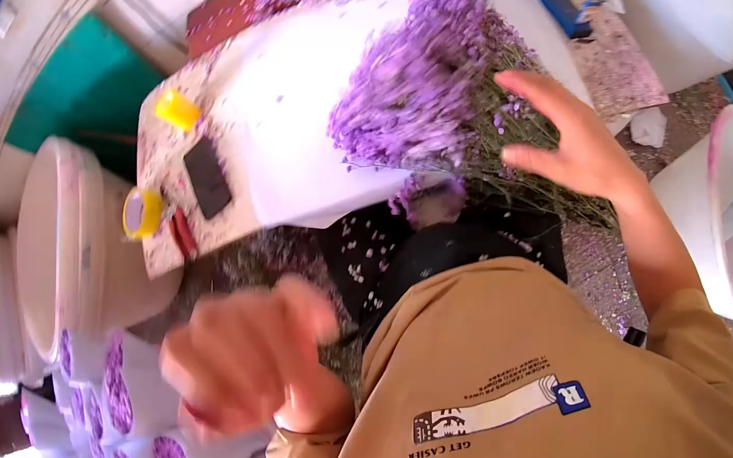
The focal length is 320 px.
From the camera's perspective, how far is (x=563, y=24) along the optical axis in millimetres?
452

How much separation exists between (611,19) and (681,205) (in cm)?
63.3

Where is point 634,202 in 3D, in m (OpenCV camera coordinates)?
(0.239, -0.026, 0.211)

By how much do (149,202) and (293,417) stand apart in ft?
1.839

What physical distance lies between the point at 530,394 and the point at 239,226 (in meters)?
0.508

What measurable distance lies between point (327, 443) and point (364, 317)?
10.99 inches

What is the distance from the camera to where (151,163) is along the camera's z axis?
0.625 metres

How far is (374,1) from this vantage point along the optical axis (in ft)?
1.786

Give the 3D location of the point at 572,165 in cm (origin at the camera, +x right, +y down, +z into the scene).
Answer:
(17.9, -5.8, 23.4)

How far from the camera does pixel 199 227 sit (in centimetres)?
56.3

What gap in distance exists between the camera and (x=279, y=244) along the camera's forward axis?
110.5 cm

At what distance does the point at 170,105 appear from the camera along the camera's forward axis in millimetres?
514

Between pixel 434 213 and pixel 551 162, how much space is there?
0.413 meters

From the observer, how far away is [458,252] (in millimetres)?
433

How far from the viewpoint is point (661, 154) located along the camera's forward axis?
960 millimetres

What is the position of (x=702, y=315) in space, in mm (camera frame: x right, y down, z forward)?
(326, 88, 169)

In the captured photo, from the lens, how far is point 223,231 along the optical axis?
0.550 meters

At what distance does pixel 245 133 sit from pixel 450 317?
48.1 centimetres
